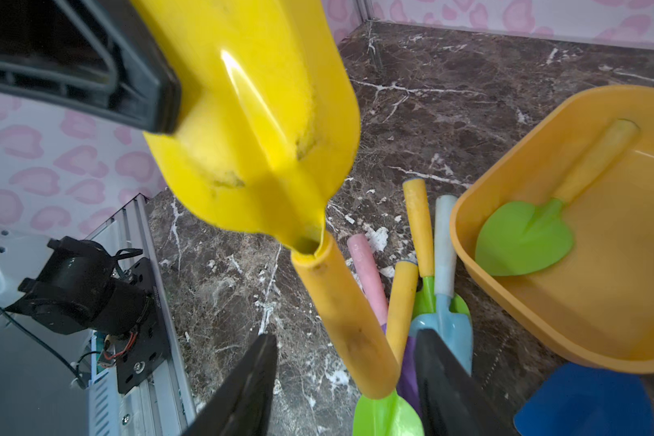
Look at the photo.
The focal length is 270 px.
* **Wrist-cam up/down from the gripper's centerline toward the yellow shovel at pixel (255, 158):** Up.
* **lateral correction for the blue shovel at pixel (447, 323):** Right.
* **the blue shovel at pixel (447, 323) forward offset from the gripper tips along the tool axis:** 0.110 metres.
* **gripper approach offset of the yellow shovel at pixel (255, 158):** 0.011 metres.
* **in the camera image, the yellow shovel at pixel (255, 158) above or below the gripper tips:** Above.
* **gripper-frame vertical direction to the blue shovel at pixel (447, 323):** Down.
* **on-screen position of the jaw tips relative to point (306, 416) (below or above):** Above.
